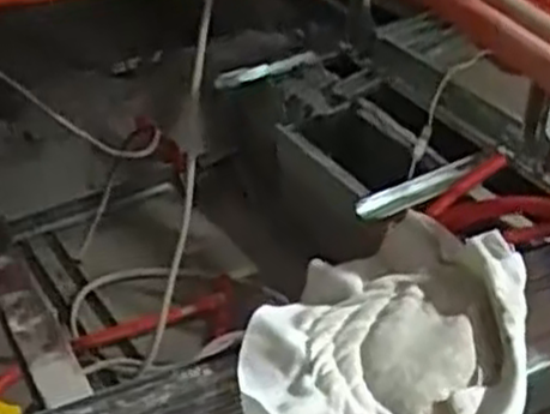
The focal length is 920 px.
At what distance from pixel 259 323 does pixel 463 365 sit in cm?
9.5

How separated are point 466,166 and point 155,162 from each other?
609 millimetres

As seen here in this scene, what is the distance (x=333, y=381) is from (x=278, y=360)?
0.091 ft

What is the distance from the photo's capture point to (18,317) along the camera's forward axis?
1.667ft

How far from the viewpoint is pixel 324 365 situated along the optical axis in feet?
1.338

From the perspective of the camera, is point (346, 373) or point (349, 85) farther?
point (349, 85)

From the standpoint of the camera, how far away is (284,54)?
6.251ft

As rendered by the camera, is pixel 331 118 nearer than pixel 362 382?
No

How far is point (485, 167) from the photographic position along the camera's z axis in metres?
1.432

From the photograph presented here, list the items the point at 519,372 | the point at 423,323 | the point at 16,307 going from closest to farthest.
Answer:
the point at 519,372 < the point at 423,323 < the point at 16,307

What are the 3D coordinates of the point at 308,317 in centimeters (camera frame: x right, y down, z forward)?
(1.6, 5.3, 44.3)

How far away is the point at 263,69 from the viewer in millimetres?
1888

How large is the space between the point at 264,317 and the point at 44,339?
136mm

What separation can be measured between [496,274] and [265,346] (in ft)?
0.372

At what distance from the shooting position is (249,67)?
1.888m

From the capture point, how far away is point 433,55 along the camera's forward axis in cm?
193.9

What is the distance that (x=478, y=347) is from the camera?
406 mm

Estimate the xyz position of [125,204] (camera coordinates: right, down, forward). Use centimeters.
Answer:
(-29.6, -0.3, 186.8)

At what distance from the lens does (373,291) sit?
1.492 feet

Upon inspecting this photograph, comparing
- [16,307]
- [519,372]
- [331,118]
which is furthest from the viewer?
[331,118]

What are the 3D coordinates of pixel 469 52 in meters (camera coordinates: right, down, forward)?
(0.415, -0.329, 1.974)

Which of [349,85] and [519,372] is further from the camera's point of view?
[349,85]

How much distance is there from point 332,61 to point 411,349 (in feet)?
5.161
